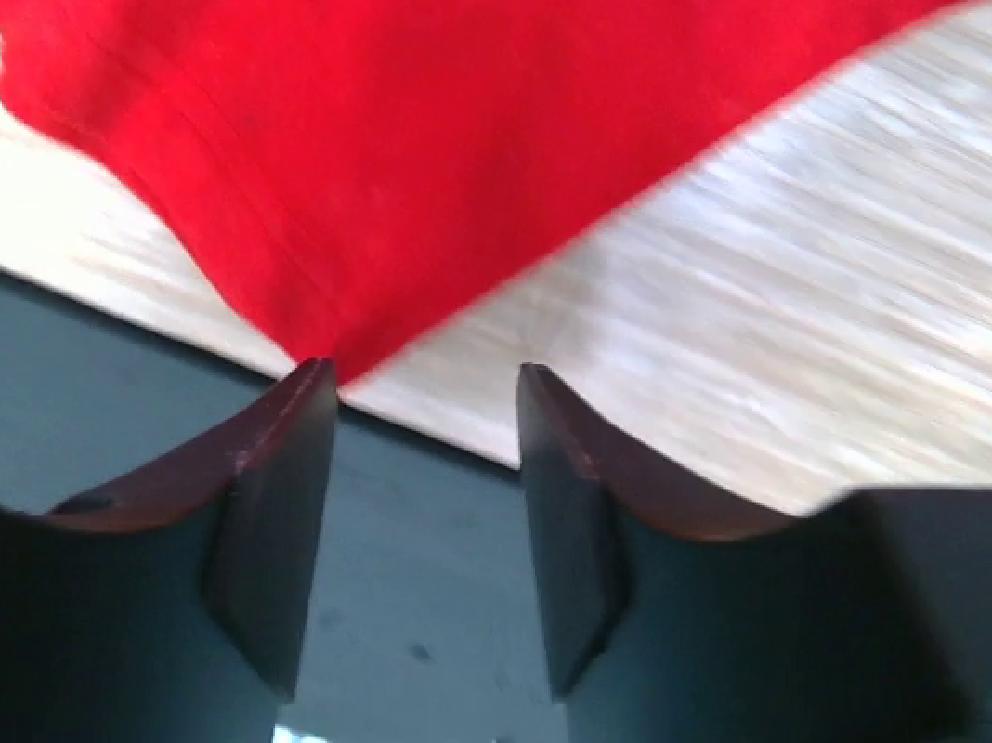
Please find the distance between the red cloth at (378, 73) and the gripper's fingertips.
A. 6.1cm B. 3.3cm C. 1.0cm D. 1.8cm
A
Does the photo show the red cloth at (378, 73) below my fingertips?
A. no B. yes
A
